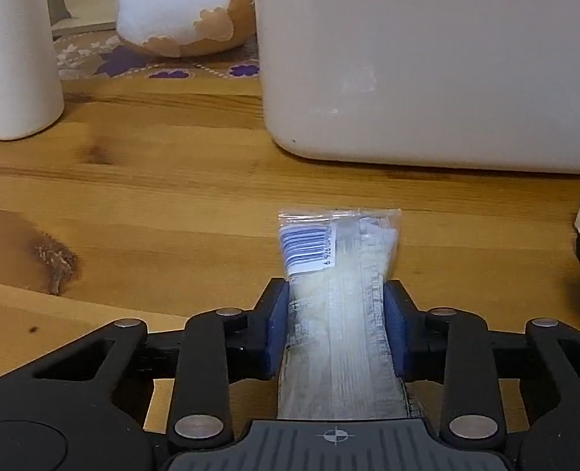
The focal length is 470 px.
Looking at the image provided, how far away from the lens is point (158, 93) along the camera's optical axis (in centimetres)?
32.5

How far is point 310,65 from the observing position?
205 millimetres

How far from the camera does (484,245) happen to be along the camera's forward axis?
20.3 cm

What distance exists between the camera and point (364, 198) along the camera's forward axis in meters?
0.230

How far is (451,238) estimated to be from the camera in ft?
0.681

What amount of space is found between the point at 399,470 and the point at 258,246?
0.155 meters

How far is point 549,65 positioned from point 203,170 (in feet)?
0.609

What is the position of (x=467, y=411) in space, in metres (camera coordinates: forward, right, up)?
(0.066, 0.027, -0.028)

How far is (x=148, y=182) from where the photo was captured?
24.0cm

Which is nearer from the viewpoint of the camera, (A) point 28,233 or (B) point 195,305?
(B) point 195,305

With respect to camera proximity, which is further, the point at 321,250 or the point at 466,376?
the point at 321,250

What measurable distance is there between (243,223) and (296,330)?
0.274ft

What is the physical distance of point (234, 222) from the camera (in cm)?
21.7

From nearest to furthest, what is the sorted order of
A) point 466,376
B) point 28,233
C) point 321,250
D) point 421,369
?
point 466,376, point 421,369, point 321,250, point 28,233

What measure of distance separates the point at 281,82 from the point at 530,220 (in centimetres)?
14.5

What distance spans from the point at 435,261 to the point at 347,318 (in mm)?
71

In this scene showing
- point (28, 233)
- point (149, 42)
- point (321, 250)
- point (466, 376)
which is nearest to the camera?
point (466, 376)

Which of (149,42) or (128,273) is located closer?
(128,273)

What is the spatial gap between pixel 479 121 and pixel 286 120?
0.322 ft

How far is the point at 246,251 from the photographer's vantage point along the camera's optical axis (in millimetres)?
202

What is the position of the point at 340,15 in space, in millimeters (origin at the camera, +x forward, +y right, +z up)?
(183, 21, 94)

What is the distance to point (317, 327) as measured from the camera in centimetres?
14.3

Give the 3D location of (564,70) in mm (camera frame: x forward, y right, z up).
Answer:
(185, 131, 77)
